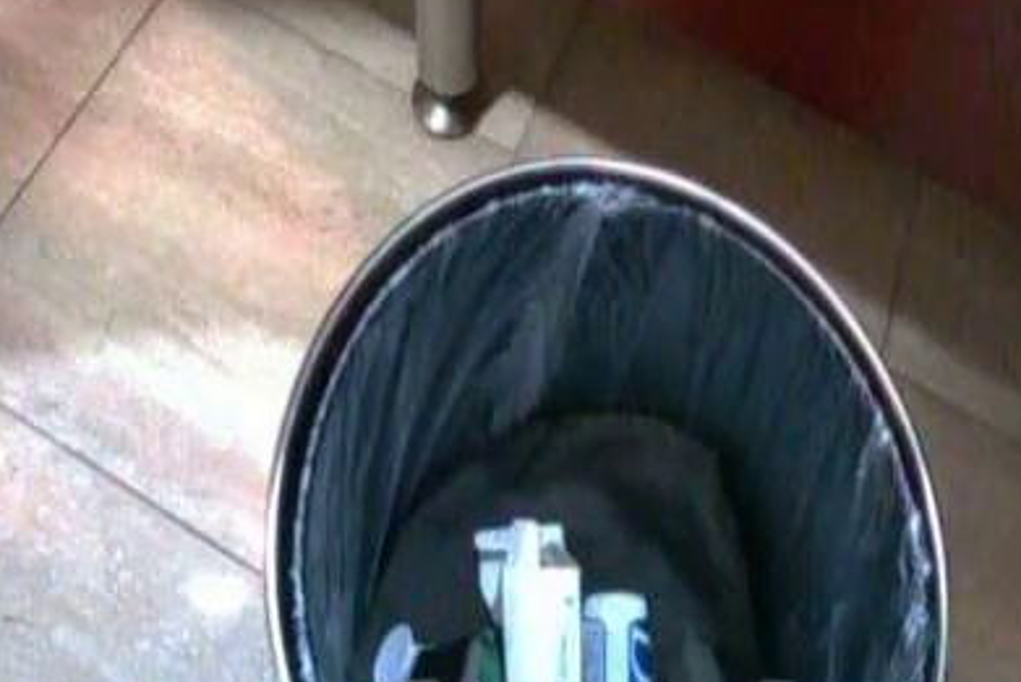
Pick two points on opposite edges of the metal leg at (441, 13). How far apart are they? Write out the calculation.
True span ~ 4.7 cm
Opposite edges: (413, 13), (479, 13)
Span in the image = 479 - 413 = 66 px
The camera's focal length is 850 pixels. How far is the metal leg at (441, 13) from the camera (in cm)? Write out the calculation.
Depth = focal length * true span / span in the image = 850 * 4.7 / 66 = 60.5 cm
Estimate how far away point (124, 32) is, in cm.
68.1
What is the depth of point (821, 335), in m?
0.339
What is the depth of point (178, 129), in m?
0.656
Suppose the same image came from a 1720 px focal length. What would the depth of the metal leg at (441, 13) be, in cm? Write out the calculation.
Depth = focal length * true span / span in the image = 1720 * 4.7 / 66 = 122.5 cm
